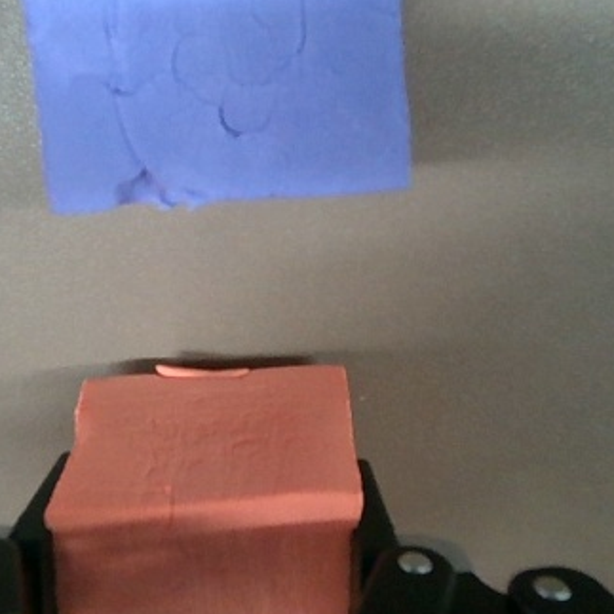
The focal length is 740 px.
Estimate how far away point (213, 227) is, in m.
0.180
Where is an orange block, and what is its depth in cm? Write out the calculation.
Pixel: (202, 516)
Edge pixels: (50, 529), (352, 529)
Span in the image = 352 − 50 = 302 px
Actual span ≈ 5.1 cm
Distance from the camera = focal length × actual span ÷ span in the image = 740 × 5.1 ÷ 302 = 12.5 cm
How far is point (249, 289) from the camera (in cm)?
18.4
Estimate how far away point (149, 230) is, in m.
0.181
